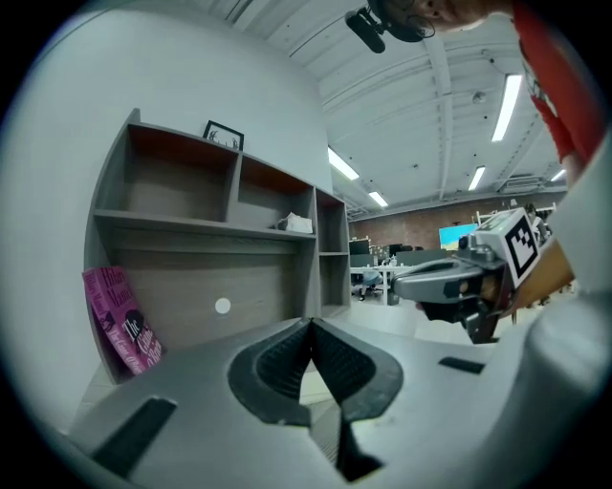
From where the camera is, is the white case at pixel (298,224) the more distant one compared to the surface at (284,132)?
No
